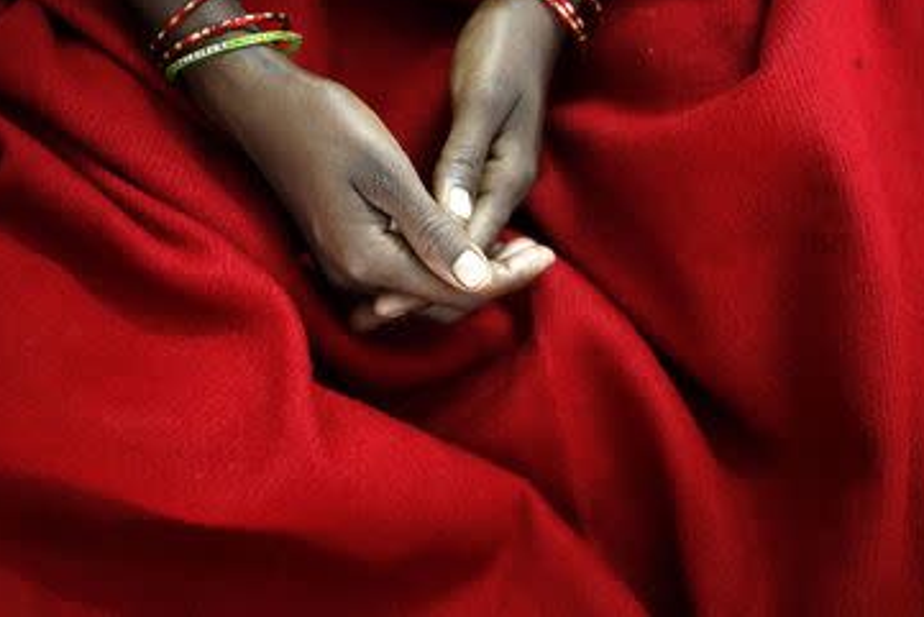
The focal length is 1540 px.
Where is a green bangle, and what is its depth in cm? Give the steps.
Position in the image: (231, 47)
Edge pixels: (165, 67), (298, 34)
Apparent size = sqrt((298 - 165)^2 + (67 - 34)^2) = 137 px
Actual size ≈ 6.4 cm
Depth = focal length * actual size / apparent size = 1540 * 6.4 / 137 = 71.9 cm
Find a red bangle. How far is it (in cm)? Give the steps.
Position in the image: (226, 29)
Edge pixels: (162, 55), (285, 14)
Apparent size = sqrt((285 - 162)^2 + (55 - 14)^2) = 130 px
Actual size ≈ 6.1 cm
Depth = focal length * actual size / apparent size = 1540 * 6.1 / 130 = 72.3 cm
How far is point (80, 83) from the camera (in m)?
0.70
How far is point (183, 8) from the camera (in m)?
0.71
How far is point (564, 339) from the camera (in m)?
0.67
